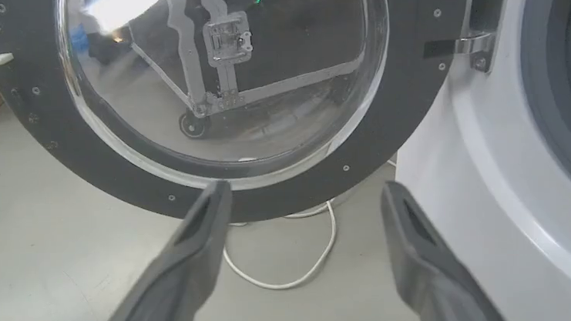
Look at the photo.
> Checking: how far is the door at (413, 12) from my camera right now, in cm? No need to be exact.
Roughly 36 cm.
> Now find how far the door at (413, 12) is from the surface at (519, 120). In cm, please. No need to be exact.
Estimated: 16 cm.
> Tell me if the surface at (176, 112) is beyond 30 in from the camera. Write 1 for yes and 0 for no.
0
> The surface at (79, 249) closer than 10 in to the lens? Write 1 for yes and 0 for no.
0
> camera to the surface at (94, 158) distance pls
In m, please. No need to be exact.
Depth: 0.41 m.
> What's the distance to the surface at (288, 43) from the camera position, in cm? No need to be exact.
I'd say 30 cm.
